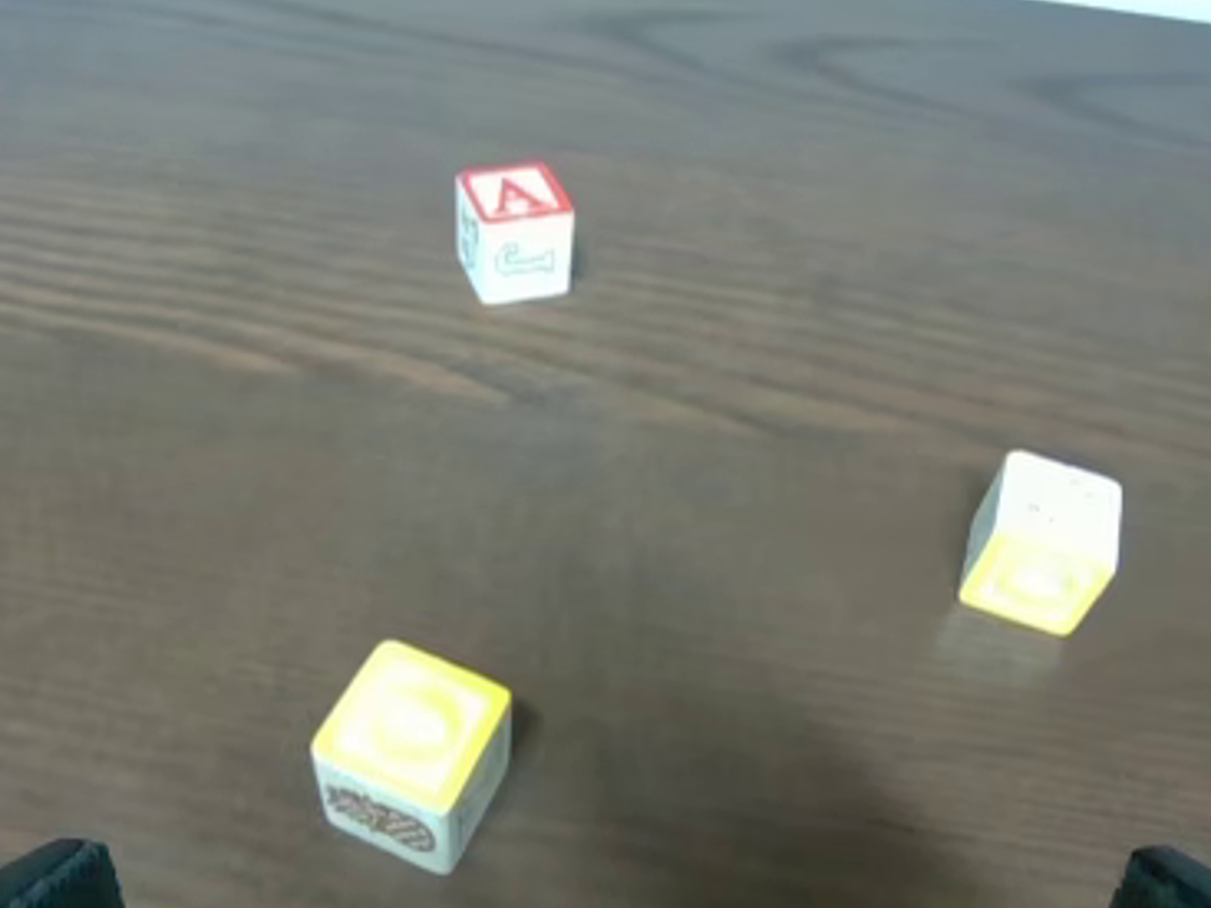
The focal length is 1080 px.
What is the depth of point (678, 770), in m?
0.242
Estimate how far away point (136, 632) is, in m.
0.252
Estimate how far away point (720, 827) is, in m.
0.233
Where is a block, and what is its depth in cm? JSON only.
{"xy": [410, 747], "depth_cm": 20.5}
